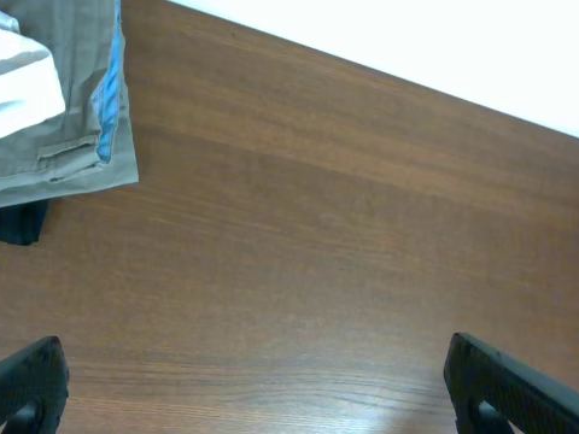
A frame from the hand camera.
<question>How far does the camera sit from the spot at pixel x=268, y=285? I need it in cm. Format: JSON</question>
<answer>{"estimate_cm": 44}</answer>
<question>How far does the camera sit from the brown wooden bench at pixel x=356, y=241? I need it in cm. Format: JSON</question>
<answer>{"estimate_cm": 49}</answer>
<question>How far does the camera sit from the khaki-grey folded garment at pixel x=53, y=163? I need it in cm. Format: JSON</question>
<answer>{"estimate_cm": 33}</answer>
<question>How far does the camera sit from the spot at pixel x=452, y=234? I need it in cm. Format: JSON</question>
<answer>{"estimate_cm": 54}</answer>
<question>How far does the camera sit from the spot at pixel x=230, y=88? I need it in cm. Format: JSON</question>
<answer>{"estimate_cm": 45}</answer>
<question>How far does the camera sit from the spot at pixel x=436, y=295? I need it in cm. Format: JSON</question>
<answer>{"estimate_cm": 52}</answer>
